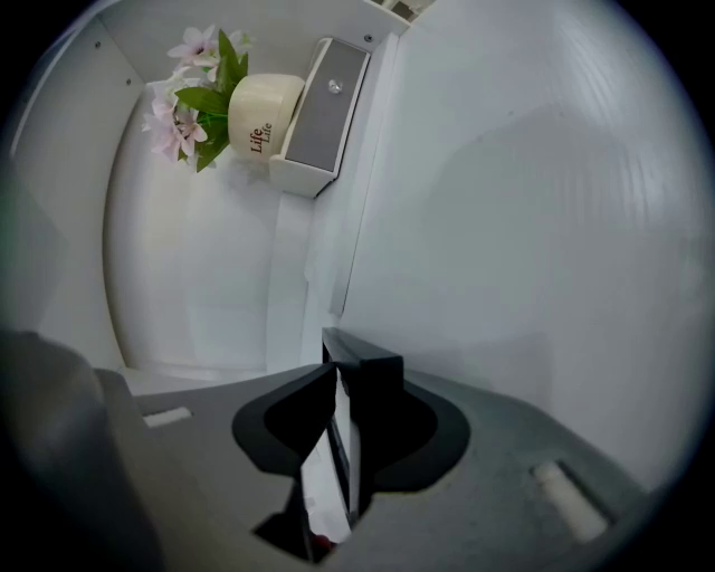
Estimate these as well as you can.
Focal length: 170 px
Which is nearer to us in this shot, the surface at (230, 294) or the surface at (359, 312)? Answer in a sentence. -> The surface at (359, 312) is closer to the camera.
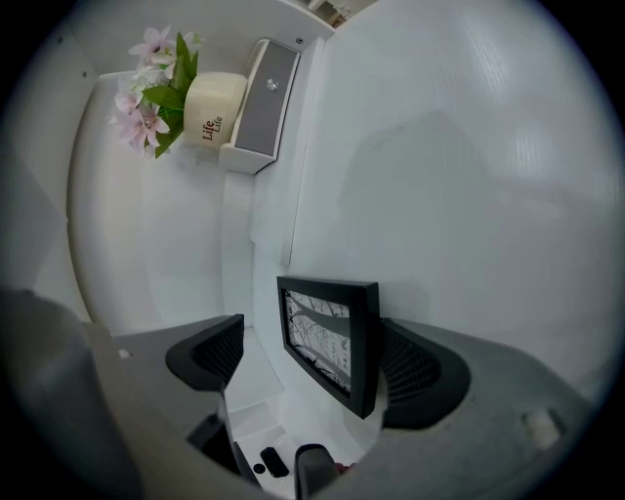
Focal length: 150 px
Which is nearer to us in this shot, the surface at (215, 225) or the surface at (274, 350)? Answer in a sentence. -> The surface at (274, 350) is closer to the camera.
